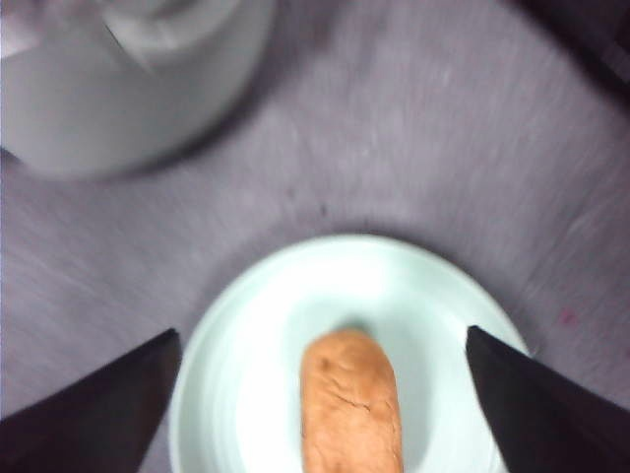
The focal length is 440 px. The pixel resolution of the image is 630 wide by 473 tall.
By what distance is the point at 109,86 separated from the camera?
20.6 centimetres

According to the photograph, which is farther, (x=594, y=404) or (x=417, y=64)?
(x=417, y=64)

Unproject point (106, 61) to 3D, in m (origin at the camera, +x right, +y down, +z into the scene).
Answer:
(-0.094, -0.075, 0.195)

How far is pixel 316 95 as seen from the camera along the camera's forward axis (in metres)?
0.304

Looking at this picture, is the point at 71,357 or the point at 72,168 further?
the point at 71,357

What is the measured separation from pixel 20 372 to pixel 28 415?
25.7 centimetres

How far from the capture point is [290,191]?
0.292 m

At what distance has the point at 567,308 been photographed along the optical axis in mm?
262

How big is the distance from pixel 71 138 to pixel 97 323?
0.122 metres

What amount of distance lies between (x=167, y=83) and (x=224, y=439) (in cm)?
19.7

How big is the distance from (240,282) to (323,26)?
0.188 metres

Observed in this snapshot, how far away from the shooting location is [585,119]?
28.3 cm

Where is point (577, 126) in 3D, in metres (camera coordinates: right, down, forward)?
(0.160, -0.068, 0.282)

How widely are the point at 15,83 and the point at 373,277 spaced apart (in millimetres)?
198

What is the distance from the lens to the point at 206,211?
11.60 inches

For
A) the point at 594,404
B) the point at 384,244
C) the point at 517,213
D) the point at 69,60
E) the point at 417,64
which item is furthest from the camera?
the point at 417,64

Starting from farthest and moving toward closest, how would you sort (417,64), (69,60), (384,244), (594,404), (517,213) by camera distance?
(417,64) > (517,213) > (384,244) > (69,60) > (594,404)

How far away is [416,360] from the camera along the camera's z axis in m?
0.258

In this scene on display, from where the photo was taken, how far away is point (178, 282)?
0.942 feet

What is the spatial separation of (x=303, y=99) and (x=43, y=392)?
0.829 feet

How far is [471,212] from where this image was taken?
27.8 cm

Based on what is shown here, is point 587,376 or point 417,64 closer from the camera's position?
point 587,376

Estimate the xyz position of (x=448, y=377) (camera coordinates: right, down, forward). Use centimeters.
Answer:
(7.1, 8.1, 25.5)
